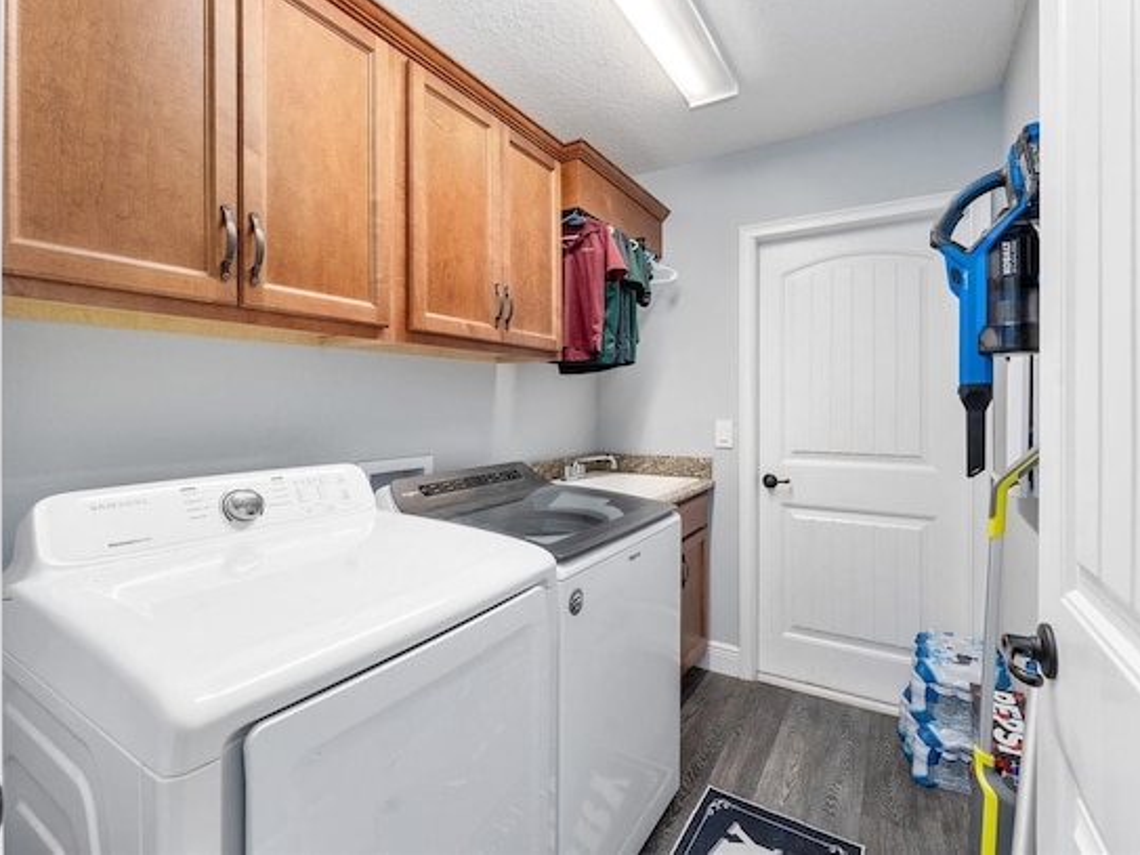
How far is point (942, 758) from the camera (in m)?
1.858
